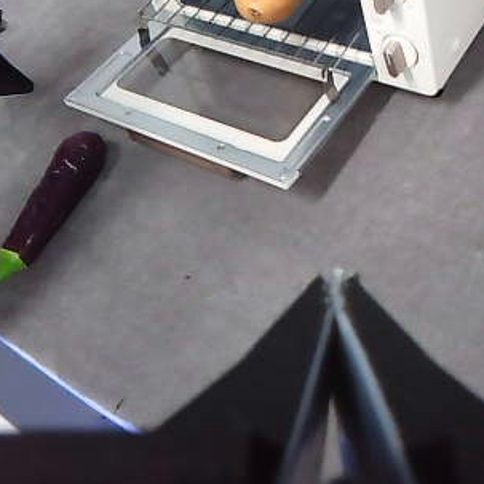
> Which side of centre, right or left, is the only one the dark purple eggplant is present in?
left
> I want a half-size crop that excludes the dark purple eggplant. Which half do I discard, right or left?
left
